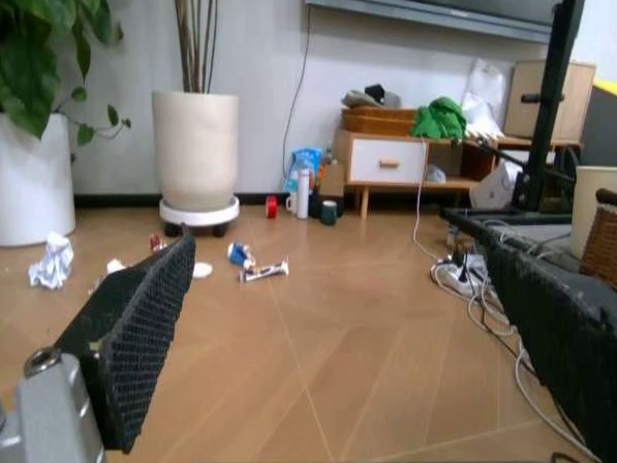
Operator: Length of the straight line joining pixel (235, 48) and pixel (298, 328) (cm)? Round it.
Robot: 140cm
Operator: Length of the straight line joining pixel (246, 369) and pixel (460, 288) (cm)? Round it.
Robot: 84cm
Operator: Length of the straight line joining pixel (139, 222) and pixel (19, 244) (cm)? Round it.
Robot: 48cm
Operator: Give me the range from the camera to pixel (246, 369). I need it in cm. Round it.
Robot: 84cm
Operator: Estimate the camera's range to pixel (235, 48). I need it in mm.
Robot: 1900mm
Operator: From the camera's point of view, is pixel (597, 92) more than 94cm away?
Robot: yes
